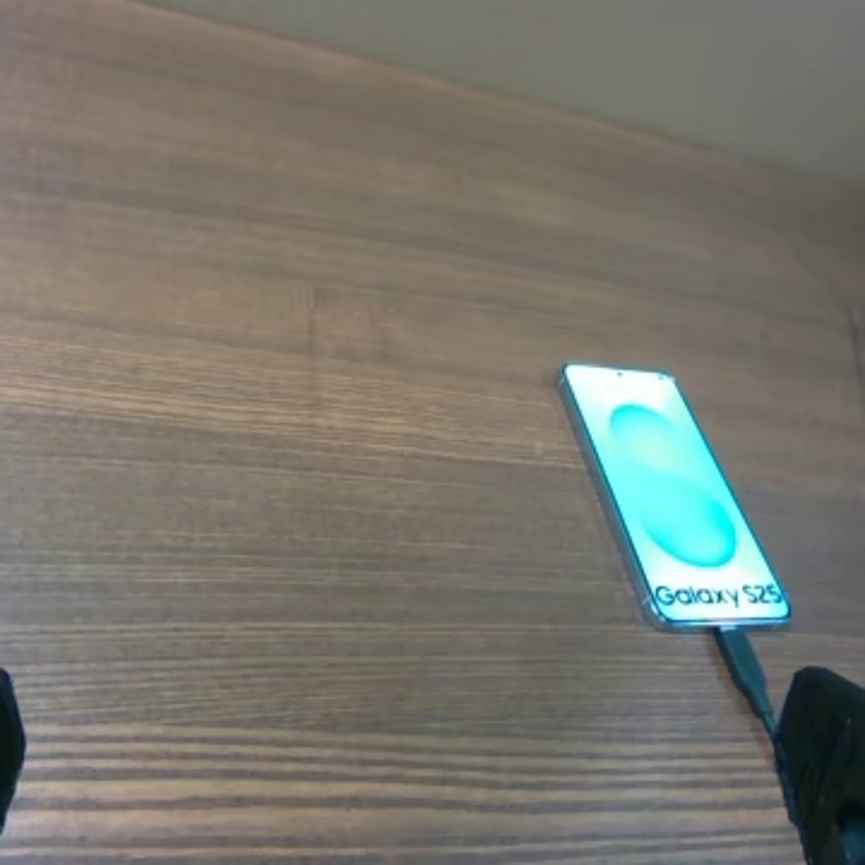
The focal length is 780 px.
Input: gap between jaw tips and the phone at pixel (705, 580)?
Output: About 26.7cm.
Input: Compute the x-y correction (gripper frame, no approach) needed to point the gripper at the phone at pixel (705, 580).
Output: 12.7cm to the right, 12.7cm down.
